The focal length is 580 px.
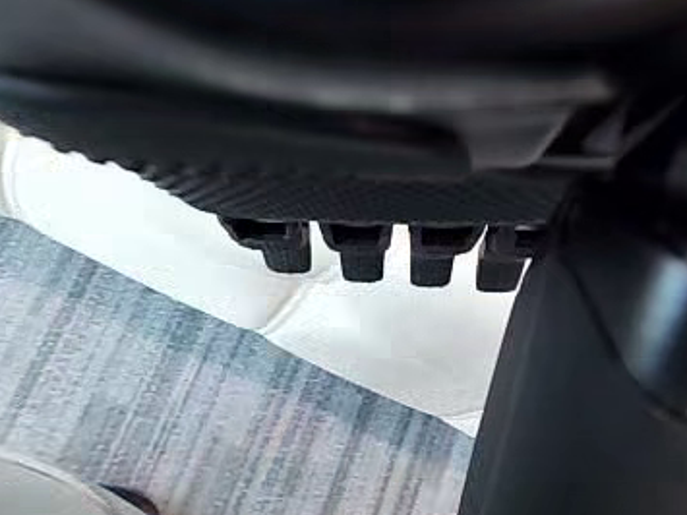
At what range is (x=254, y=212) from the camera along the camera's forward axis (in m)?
0.083

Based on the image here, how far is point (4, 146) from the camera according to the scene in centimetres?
36.2

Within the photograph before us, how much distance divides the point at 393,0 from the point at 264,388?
62.9 cm

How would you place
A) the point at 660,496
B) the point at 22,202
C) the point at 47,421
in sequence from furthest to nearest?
the point at 47,421
the point at 22,202
the point at 660,496

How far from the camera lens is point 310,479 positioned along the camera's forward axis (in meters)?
0.634

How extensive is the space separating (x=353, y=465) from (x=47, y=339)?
342 millimetres

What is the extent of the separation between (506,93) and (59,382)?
0.634m

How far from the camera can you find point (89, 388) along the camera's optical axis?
59.9 centimetres

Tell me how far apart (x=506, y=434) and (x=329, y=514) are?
24.99 inches

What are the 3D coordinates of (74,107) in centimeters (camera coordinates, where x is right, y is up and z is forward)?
(-2.3, 1.3, 5.7)

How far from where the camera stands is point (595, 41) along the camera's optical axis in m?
0.044

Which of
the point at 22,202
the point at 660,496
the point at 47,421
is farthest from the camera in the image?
the point at 47,421

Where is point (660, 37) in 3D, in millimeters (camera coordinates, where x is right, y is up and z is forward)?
(23, 16, 43)

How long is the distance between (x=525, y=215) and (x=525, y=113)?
0.065 ft

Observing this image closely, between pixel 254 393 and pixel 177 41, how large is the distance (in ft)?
2.037

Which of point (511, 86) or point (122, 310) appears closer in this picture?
point (511, 86)

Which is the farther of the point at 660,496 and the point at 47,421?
the point at 47,421

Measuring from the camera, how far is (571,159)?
0.172ft

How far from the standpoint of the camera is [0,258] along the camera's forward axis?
2.019 ft

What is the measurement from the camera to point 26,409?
0.579 m

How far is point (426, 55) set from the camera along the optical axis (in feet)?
0.155

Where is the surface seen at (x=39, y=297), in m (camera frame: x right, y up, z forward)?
(-0.298, -0.043, 0.614)
